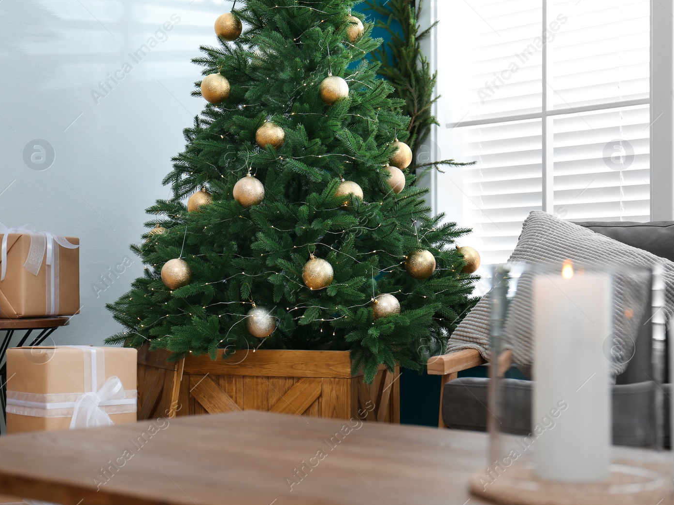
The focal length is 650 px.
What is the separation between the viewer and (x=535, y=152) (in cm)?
287

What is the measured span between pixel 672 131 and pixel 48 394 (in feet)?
7.65

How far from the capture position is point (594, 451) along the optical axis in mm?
374

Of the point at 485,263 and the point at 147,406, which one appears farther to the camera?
the point at 485,263

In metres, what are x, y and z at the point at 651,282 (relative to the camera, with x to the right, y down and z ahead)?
(0.20, 0.02, 0.41)

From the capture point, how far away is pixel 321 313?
1.89m

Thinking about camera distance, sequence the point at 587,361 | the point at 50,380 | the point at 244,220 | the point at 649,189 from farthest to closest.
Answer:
1. the point at 649,189
2. the point at 244,220
3. the point at 50,380
4. the point at 587,361

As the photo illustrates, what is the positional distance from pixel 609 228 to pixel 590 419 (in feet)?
5.84

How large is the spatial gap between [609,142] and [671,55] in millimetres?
385

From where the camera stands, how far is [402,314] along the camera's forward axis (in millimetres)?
1854

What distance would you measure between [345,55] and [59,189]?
4.31 ft

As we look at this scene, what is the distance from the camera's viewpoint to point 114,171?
2818 millimetres

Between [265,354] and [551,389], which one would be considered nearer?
[551,389]

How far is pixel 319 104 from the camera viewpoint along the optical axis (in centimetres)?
199

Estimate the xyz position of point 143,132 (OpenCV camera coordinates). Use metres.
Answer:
(-0.89, -0.55, 2.96)

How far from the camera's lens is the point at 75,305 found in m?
2.21

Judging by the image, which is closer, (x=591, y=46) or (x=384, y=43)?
(x=591, y=46)

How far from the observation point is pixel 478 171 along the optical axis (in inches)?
120

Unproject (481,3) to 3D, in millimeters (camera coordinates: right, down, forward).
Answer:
(679, -1169, 3050)

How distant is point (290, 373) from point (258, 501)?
1.52m

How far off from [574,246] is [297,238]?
2.57 feet

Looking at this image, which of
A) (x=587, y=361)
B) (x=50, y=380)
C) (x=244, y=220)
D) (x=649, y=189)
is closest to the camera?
(x=587, y=361)

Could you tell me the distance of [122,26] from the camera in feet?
9.45
